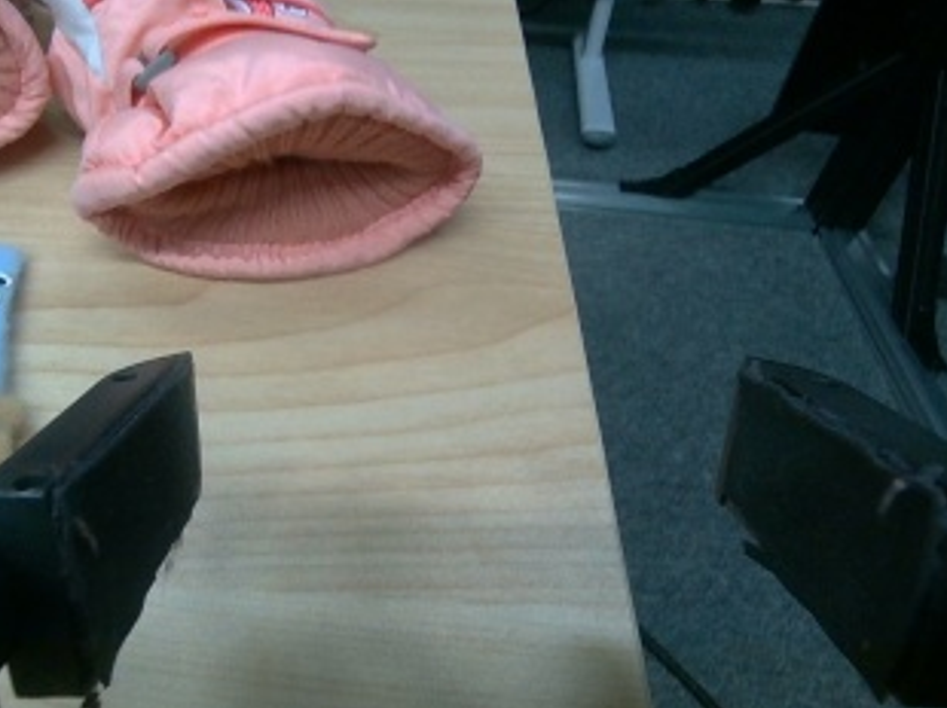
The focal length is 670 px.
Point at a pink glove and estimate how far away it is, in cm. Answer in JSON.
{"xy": [258, 196], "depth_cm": 17.7}
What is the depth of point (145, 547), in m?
0.08
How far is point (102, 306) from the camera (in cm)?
16.8
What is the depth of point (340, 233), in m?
0.18
